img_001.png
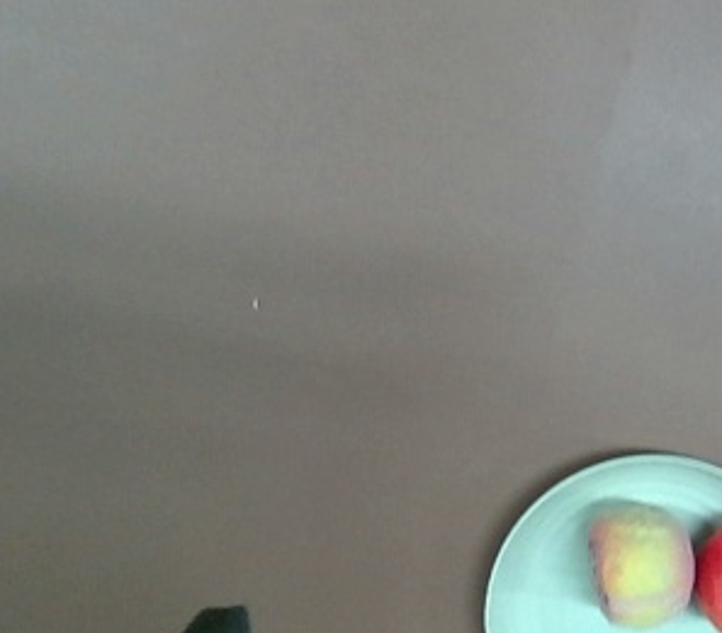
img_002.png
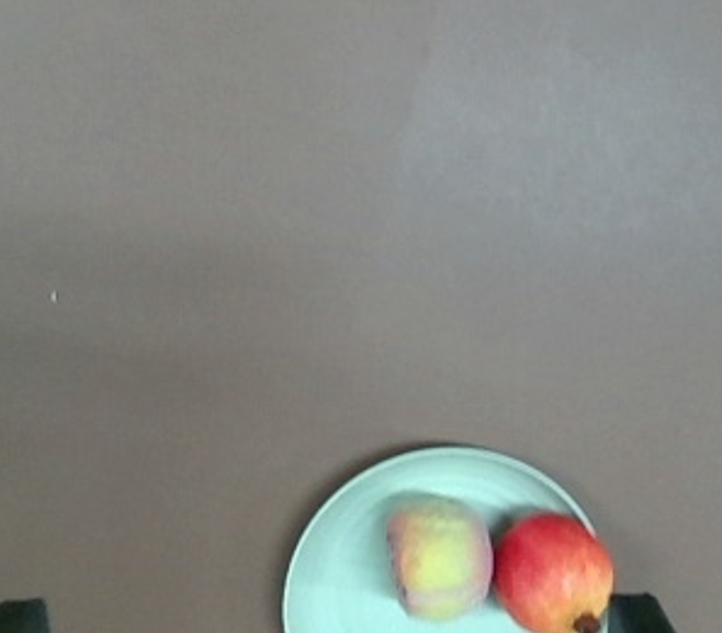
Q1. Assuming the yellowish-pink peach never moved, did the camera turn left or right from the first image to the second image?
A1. right

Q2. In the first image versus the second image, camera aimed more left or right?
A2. left

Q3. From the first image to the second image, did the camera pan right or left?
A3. right

